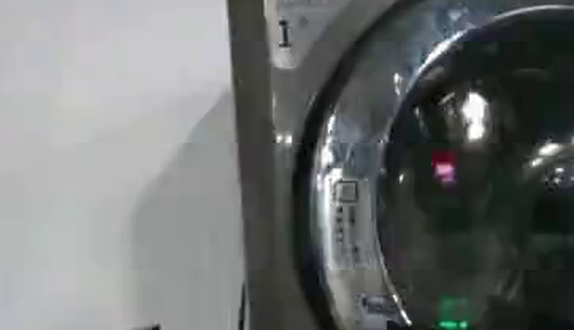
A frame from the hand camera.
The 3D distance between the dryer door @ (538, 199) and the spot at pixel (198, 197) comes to 81.3 cm.
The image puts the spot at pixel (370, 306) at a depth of 58.8 cm.
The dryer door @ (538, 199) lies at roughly 63.8 cm from the camera.
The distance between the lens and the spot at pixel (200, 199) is 126.7 cm.
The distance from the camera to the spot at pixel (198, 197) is 126.7 cm.
